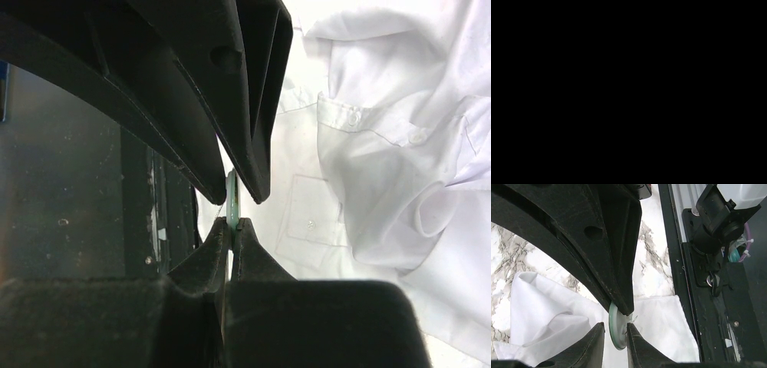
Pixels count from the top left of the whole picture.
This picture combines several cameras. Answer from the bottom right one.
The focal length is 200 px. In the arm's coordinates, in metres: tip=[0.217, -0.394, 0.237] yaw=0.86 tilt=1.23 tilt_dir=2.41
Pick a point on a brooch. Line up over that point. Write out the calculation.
Brooch: at (617, 331)
Going straight down, the gripper lands at: (614, 327)
Offset right in the image ≈ 0.003 m
Offset up in the image ≈ -0.004 m
Image right, in the arm's axes = (cos(yaw), sin(yaw)) = (cos(0.86), sin(0.86)) = (0.652, 0.758)
Image up, in the arm's axes = (-sin(yaw), cos(yaw)) = (-0.758, 0.652)
Move = offset right × image right + offset up × image up = 0.003 × (0.652, 0.758) + (-0.004) × (-0.758, 0.652) = (0.005, 0.000) m
Goal = tip + move = (0.217, -0.394) + (0.005, 0.000) = (0.222, -0.394) m
Length of the move = √(0.005² + 0.000²) = 0.005 m
Already lined up (within 0.02 m)? 0.005 < 0.02, so yes
